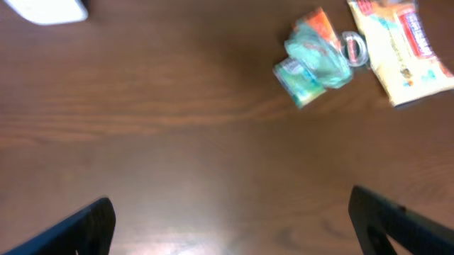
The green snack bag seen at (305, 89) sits 335mm from the gripper's fingertips.
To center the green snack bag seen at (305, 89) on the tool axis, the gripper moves 133mm right and 32mm down.
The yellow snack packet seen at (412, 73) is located 429mm from the end effector's fingertips.
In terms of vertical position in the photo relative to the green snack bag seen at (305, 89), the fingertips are further down.
